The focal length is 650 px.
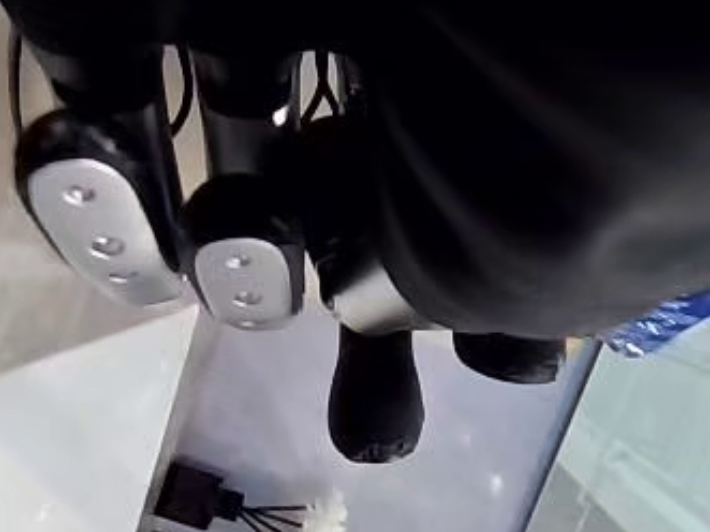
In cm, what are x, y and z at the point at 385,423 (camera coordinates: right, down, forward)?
(0.6, 3.0, 11.7)

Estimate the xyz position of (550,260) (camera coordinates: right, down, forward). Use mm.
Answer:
(20, 0, 65)

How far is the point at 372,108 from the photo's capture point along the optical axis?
2.90 inches

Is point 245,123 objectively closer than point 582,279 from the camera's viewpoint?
No

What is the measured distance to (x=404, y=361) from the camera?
0.120 meters

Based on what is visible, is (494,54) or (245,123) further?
(245,123)

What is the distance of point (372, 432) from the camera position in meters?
0.117

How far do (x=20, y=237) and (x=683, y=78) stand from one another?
27.9 centimetres

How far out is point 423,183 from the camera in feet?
0.233

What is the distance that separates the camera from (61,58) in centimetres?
8.6

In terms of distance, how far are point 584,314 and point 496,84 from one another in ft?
0.090

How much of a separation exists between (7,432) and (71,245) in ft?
1.031

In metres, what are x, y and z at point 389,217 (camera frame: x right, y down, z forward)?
(0.004, -0.005, 0.077)

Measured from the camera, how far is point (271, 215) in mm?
91

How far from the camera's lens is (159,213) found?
0.102m

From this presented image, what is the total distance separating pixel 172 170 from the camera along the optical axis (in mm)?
103

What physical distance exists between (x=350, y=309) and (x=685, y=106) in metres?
0.060

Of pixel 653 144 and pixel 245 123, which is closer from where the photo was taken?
pixel 653 144

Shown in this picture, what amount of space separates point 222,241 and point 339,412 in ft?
0.155

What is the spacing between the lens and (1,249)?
0.270m
